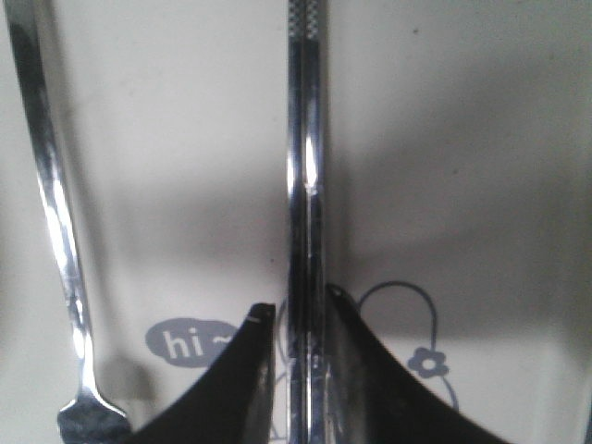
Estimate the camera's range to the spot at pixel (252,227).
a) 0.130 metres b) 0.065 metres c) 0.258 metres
a
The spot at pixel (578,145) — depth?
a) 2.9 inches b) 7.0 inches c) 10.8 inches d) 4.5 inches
d
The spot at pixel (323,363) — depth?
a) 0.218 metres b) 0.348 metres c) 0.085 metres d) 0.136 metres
d
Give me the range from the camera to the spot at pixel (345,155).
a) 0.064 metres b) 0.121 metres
b
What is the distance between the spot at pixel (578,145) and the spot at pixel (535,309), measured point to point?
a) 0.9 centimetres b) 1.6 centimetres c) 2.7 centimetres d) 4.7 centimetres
d
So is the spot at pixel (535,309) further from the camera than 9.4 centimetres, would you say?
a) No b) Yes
b
